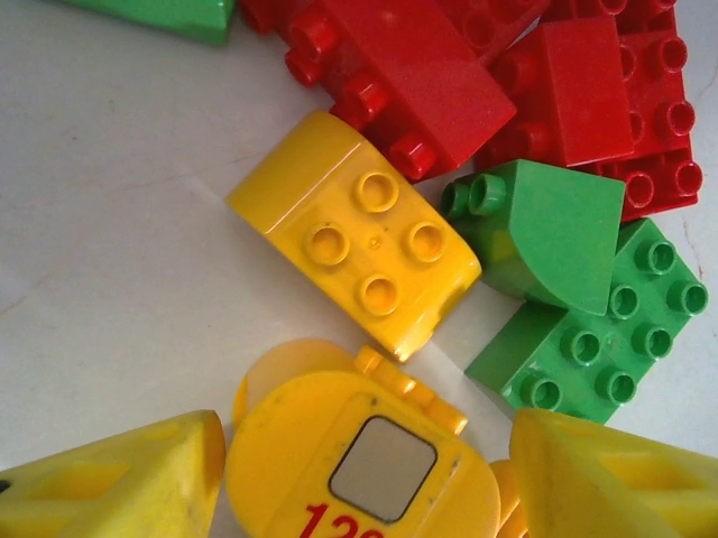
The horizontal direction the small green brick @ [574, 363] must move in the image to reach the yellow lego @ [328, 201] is left.
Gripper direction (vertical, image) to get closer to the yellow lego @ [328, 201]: up.
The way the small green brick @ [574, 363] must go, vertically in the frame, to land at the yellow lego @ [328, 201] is up.
